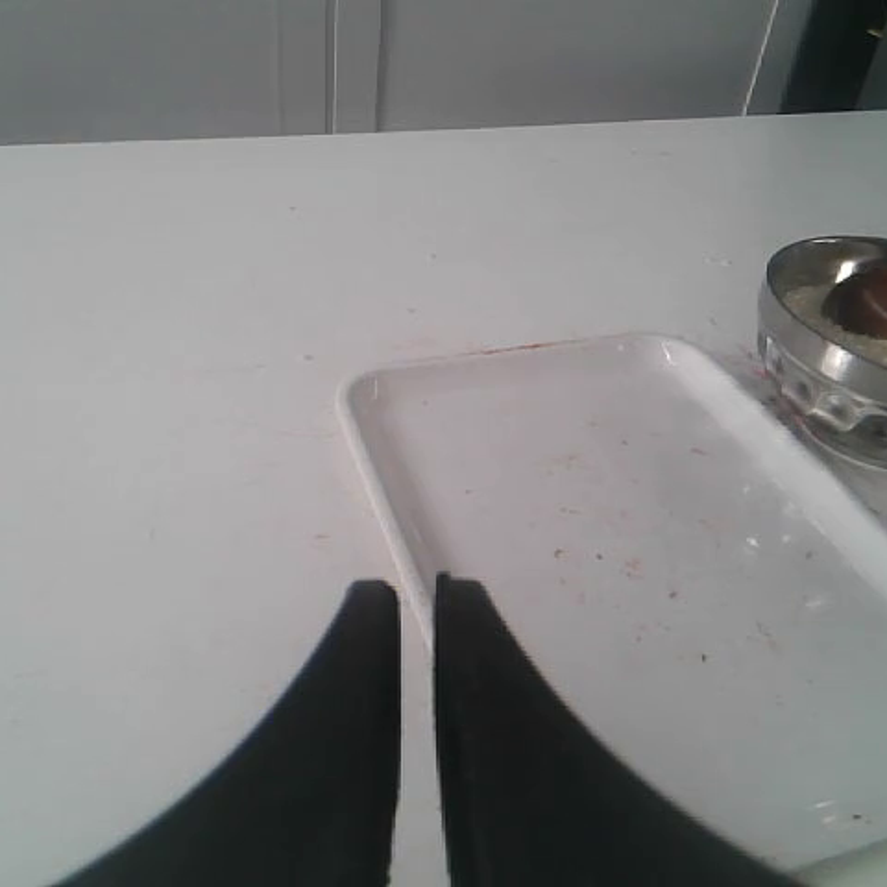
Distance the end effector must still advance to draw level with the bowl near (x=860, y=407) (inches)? 11.9in
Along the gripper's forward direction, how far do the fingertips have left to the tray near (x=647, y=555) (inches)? 9.9in
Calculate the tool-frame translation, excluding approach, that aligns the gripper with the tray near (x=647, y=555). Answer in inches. 4.2in right, 5.2in down
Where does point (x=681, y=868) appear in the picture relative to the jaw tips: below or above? below
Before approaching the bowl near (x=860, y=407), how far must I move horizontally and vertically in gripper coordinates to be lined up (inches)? 8.4in right, 3.2in down
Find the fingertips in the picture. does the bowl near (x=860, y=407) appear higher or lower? higher
